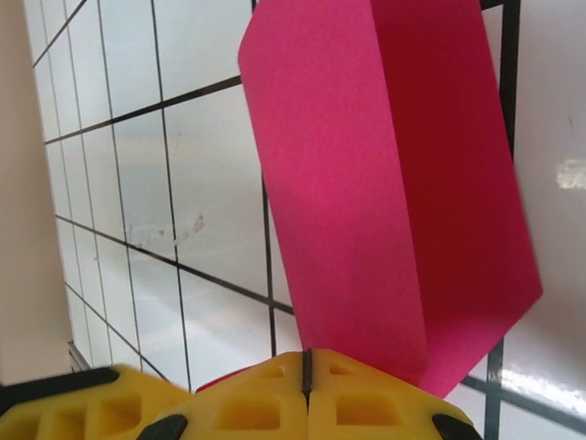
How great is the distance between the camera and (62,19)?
1.275 ft

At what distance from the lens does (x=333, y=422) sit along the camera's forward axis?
6.0 cm

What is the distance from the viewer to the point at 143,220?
0.959 feet

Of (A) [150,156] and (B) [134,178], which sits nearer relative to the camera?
(A) [150,156]

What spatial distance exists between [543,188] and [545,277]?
21 mm

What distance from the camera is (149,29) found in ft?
0.787

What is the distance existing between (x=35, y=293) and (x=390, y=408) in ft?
2.180

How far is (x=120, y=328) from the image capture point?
1.265 ft

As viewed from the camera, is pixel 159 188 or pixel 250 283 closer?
pixel 250 283

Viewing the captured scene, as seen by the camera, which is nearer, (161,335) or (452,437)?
(452,437)

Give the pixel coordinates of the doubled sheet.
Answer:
[379, 164]

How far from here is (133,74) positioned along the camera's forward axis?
0.878 feet

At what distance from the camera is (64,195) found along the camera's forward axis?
501mm

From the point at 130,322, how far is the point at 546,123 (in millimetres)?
357

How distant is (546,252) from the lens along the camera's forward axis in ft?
0.299

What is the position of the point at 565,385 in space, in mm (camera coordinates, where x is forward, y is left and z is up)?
(92, -65, -40)

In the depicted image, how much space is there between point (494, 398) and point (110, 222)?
33.9 centimetres

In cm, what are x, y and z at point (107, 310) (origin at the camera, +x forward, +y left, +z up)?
(41.3, 19.5, -9.5)
